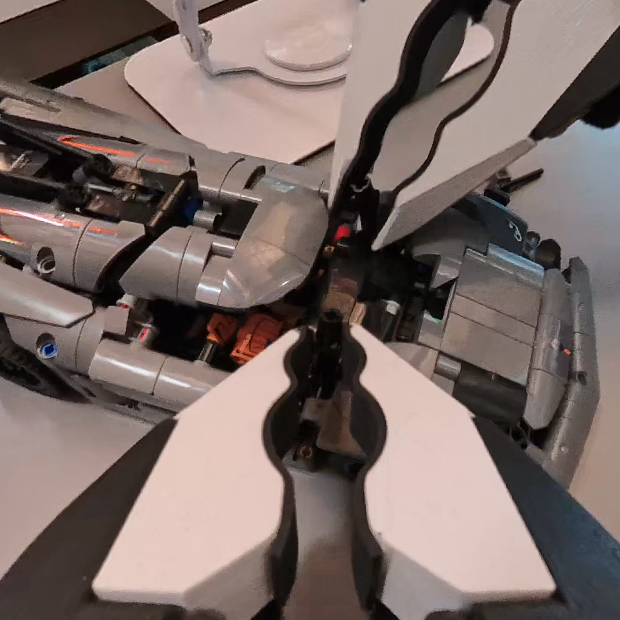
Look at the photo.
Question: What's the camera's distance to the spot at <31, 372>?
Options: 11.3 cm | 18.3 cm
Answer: 18.3 cm

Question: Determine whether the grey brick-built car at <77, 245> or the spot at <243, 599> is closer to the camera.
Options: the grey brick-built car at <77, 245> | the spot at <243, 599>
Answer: the spot at <243, 599>

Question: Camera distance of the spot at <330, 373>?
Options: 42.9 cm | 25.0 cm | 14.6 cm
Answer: 14.6 cm

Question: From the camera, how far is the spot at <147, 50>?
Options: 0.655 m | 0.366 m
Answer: 0.366 m

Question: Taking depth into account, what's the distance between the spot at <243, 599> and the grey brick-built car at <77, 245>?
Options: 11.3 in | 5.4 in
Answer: 5.4 in

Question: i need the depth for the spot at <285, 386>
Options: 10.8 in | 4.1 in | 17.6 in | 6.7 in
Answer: 4.1 in

